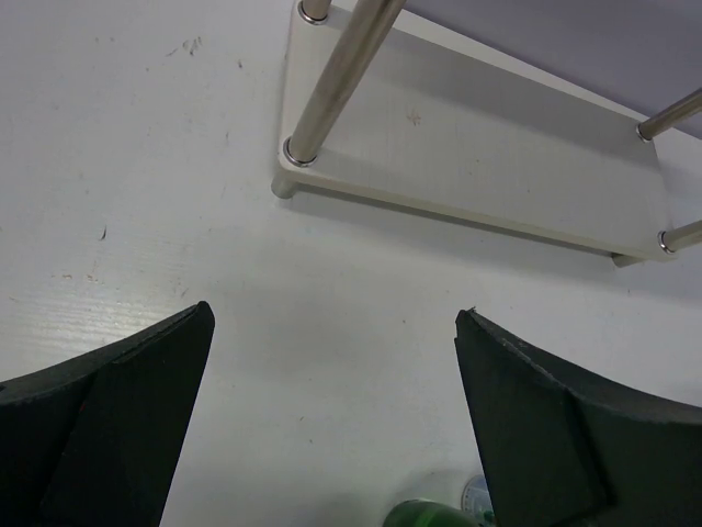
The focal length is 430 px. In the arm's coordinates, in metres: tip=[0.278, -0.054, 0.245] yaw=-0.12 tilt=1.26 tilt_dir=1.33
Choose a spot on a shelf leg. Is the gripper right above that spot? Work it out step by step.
Shelf leg: pixel (329, 88)
Spot straight below the gripper: (234, 379)
Offset right in the picture ≈ 0.020 m
Offset up in the picture ≈ 0.172 m
Picture right, in the arm's axes = (cos(yaw), sin(yaw)) = (cos(-0.12), sin(-0.12)) = (0.993, -0.120)
Picture up, in the arm's axes = (-sin(yaw), cos(yaw)) = (0.120, 0.993)
Move = offset right × picture right + offset up × picture up = 0.020 × (0.993, -0.120) + 0.172 × (0.120, 0.993) = (0.040, 0.168) m
Goal = tip + move = (0.278, -0.054) + (0.040, 0.168) = (0.318, 0.114) m
Length of the move = √(0.040² + 0.168²) = 0.173 m
Lined up (within 0.02 m)? 0.173 ≥ 0.02, so no
